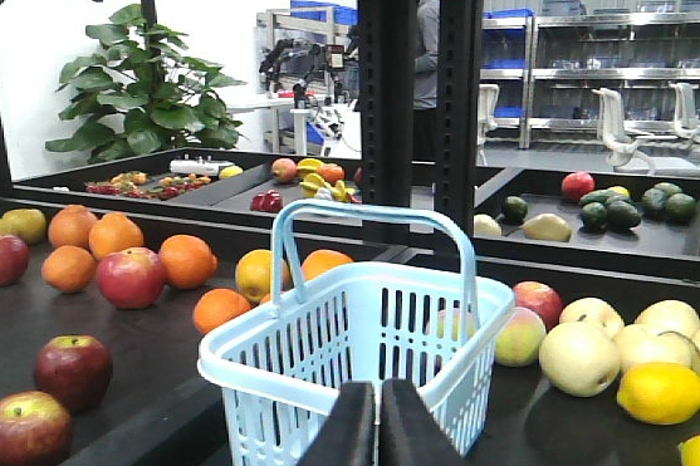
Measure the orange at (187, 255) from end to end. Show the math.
Physical size ≈ 9.0 cm
Edge pixels: (181, 235), (197, 287)
Apparent size = √((197 - 181)² + (287 - 235)²) = 54 px
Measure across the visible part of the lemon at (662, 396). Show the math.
Physical size ≈ 6.2 cm
Edge pixels: (662, 362), (662, 423)
Apparent size = 423 - 362 = 61 px
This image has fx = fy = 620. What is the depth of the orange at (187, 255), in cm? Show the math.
Distance from the camera = focal length · physical size / apparent size = 620 · 9.0 / 54 = 103.3 cm
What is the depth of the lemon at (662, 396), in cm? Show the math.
Distance from the camera = focal length · physical size / apparent size = 620 · 6.2 / 61 = 63.0 cm
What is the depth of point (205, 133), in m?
3.011
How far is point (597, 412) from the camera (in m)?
0.680
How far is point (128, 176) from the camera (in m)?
1.894
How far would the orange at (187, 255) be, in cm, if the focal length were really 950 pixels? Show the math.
Distance from the camera = focal length · physical size / apparent size = 950 · 9.0 / 54 = 158.3 cm
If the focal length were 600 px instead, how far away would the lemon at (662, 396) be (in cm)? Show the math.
Distance from the camera = focal length · physical size / apparent size = 600 · 6.2 / 61 = 61.0 cm
